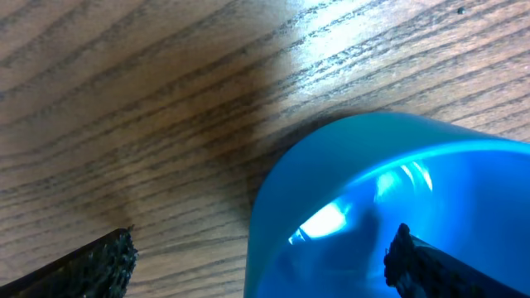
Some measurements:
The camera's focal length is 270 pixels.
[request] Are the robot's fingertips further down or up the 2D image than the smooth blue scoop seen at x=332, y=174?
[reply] Down
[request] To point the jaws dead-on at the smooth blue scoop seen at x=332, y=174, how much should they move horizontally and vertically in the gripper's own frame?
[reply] Right by 14 mm, then up by 44 mm
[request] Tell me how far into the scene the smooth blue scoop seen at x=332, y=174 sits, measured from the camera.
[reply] Roughly 54 mm
